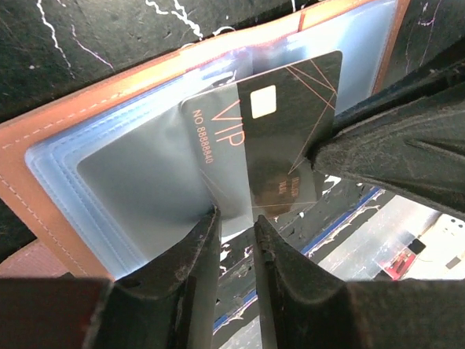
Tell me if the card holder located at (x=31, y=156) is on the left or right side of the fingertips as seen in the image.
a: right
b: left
b: left
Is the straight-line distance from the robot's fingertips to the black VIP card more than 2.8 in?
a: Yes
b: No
b: No
